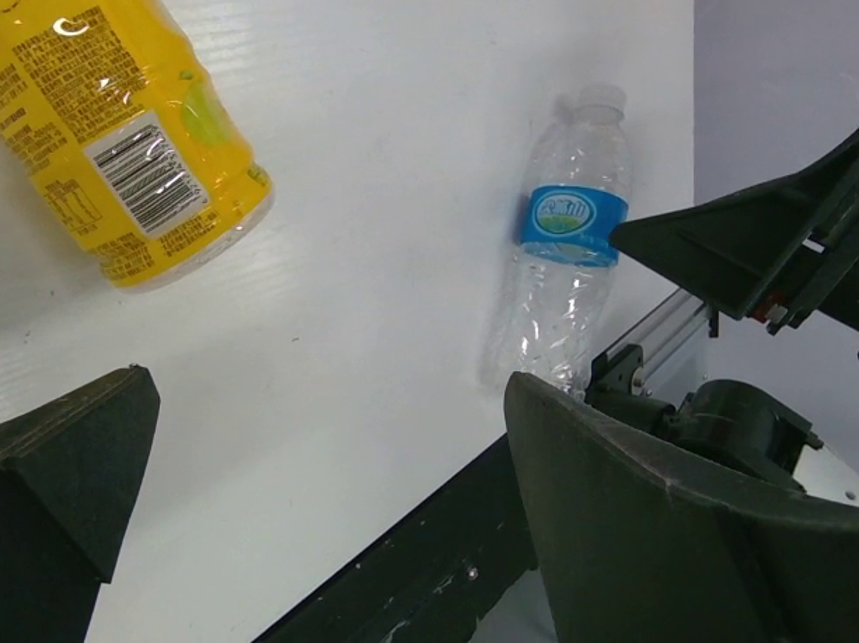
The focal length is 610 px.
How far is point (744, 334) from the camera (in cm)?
72.2
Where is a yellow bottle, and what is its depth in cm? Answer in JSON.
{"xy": [60, 46], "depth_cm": 16.2}
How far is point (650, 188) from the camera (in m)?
0.567
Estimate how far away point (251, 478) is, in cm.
30.2
